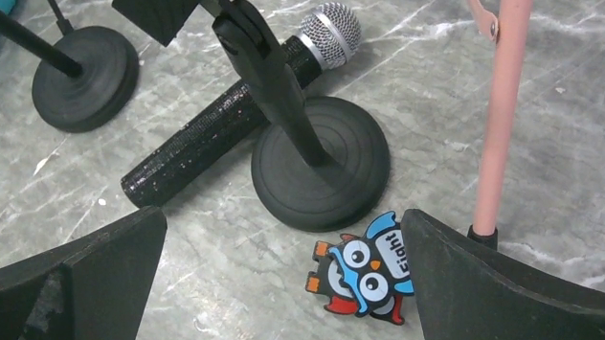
Operator: how much to nudge the hand left or right for the round-based stand near 317,197
(Unit: centimetres)
Robot: 2.2 cm to the right.
Operator: Determine the axial distance between the fingertips and the round-based stand near 317,197. (Unit: centimetres)
Robot: 10.2 cm.
Operator: Test item: indicate whether the black mic near 320,48 is located left or right of the gripper.
Robot: Right.
